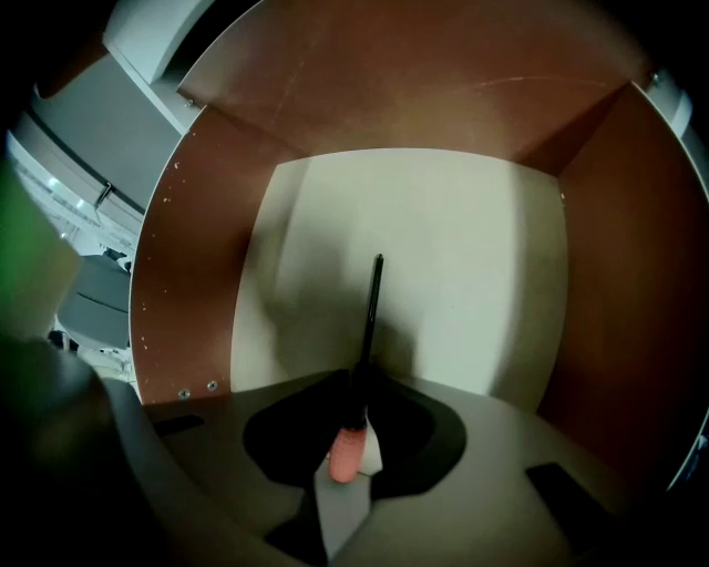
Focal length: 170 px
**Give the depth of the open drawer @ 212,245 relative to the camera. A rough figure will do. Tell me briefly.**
It's about 12 cm away.

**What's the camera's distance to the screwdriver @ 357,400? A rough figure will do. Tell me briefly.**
11 cm or so.

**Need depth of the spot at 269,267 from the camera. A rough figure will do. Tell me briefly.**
I'd estimate 14 cm.

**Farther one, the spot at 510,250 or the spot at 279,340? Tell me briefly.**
The spot at 279,340 is further.

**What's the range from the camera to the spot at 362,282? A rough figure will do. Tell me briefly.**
That's 12 cm.

